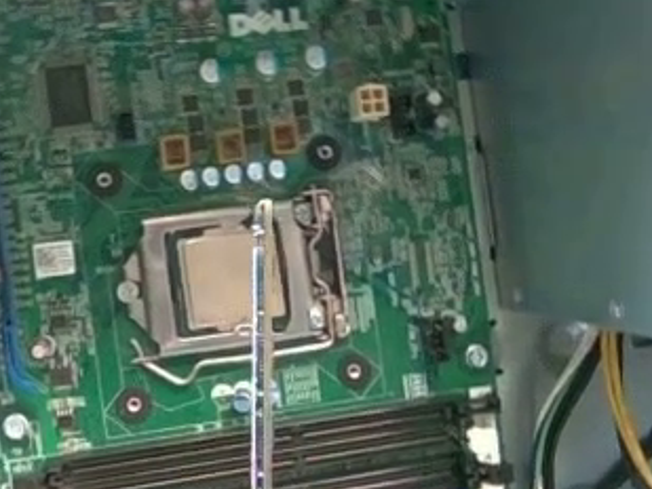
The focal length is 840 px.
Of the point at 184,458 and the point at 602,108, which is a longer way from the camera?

point at 184,458

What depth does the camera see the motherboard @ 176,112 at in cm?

27.5

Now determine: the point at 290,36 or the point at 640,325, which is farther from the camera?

point at 290,36

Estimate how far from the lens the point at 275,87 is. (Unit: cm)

28.3

